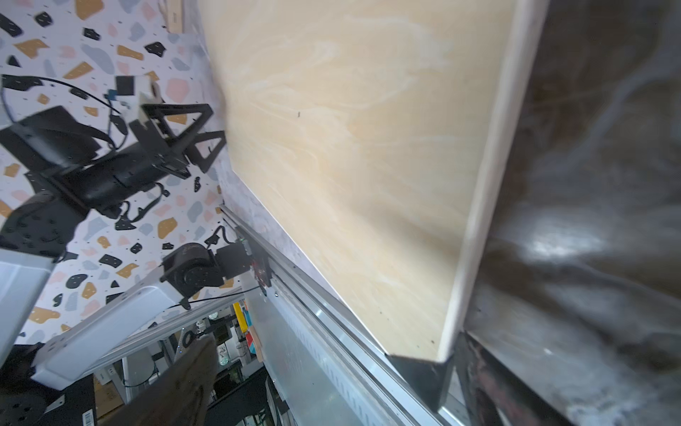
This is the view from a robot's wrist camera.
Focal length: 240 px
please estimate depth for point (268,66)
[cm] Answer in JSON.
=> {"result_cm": 18.3}
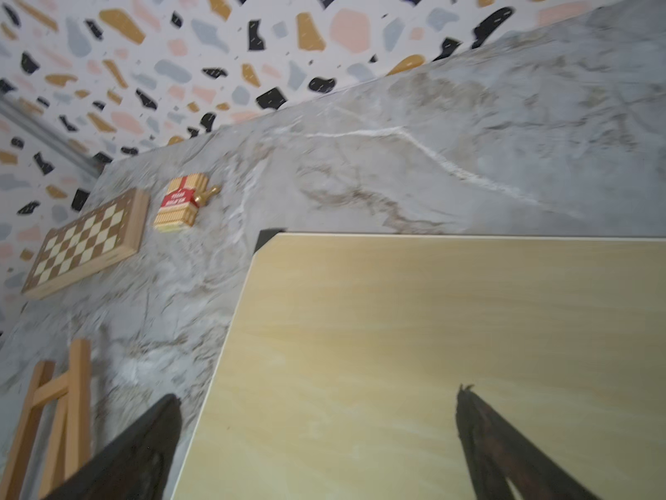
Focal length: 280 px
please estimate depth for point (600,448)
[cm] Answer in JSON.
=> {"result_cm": 18.1}
